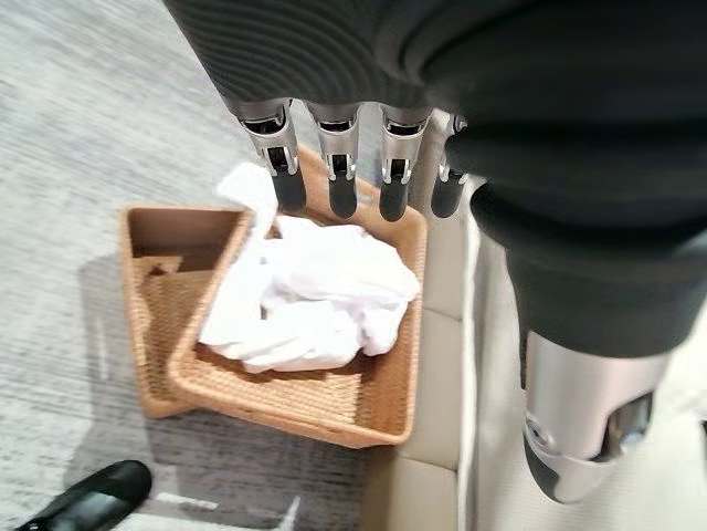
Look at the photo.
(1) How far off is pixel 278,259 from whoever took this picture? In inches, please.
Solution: I'd say 20.0in.
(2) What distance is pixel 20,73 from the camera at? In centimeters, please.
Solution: Close to 57.4cm.
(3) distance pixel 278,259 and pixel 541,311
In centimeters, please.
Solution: Looks like 47.0cm.
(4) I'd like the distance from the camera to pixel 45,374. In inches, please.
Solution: Maybe 17.8in.
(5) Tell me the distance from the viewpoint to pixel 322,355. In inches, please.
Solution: It's about 18.2in away.
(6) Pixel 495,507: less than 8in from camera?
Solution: no
